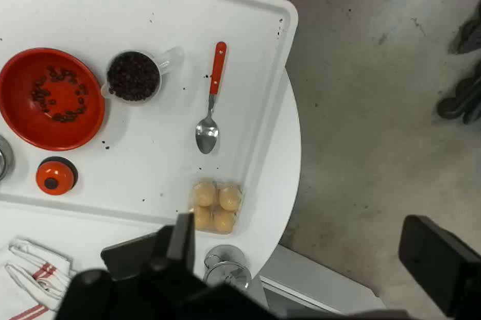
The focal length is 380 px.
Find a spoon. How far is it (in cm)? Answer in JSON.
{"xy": [207, 127], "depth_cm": 67.9}
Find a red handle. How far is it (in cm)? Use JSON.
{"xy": [221, 47], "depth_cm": 62.1}
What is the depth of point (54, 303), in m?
0.818
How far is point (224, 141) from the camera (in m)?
0.699
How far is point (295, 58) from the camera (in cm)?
136.2
